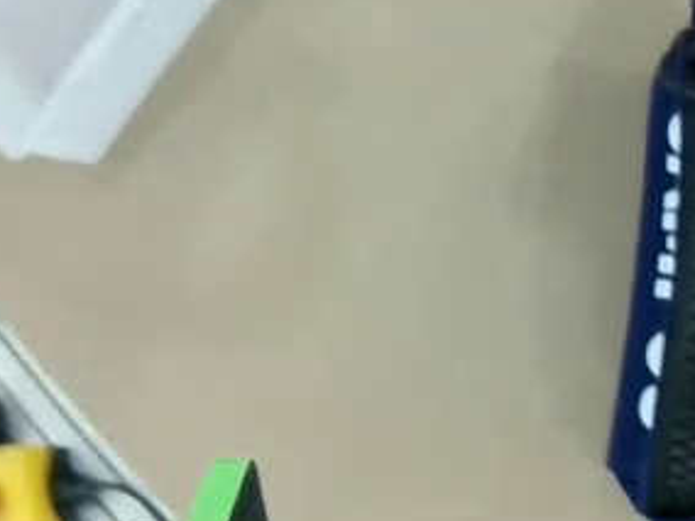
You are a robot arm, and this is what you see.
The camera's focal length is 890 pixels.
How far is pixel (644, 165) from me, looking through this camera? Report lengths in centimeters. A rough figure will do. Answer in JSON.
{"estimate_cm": 40}
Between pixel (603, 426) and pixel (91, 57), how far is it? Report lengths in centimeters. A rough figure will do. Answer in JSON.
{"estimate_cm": 32}
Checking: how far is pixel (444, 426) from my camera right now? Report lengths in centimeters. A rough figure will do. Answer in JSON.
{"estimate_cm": 44}
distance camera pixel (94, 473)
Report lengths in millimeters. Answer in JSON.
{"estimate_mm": 681}
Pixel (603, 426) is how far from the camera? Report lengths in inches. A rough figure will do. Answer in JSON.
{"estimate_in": 16}
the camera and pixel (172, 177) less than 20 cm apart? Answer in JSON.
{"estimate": false}
